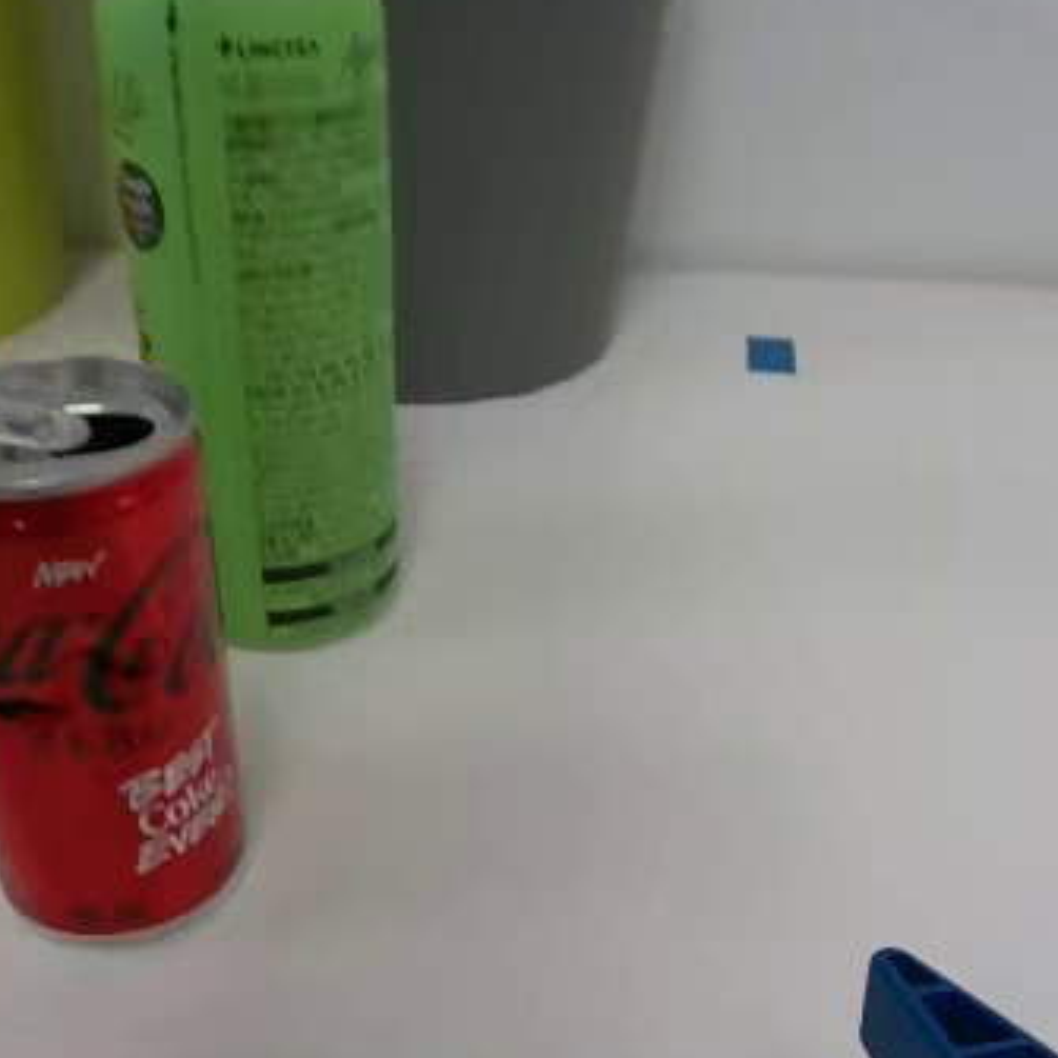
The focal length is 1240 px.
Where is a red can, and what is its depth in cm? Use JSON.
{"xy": [74, 655], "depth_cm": 20.7}
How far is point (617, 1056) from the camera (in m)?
0.225
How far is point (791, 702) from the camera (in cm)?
31.1
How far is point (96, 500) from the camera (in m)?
0.193
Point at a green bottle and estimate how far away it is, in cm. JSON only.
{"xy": [263, 295], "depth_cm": 27.6}
